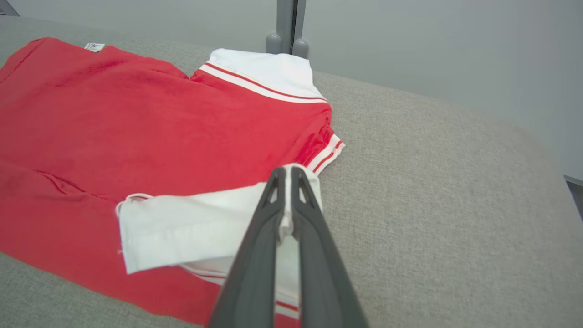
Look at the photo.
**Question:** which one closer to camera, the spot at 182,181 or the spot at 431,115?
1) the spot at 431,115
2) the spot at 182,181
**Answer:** 2)

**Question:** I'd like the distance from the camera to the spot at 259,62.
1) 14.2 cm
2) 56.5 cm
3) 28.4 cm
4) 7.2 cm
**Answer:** 3)

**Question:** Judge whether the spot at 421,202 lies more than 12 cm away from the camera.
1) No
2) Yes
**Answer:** 2)

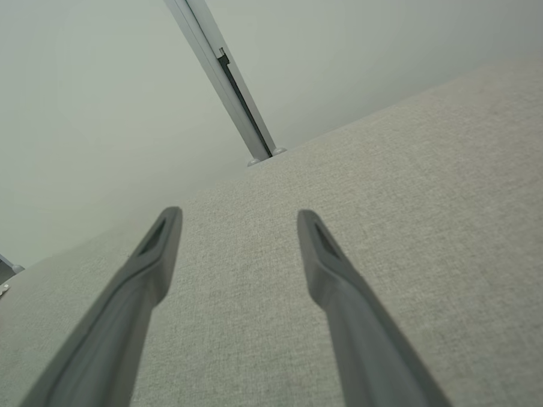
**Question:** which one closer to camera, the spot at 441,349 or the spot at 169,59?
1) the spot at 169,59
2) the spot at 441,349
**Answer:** 2)

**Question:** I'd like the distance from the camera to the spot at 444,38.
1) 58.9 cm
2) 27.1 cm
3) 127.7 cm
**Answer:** 1)

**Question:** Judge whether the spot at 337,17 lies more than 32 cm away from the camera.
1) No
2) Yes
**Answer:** 2)

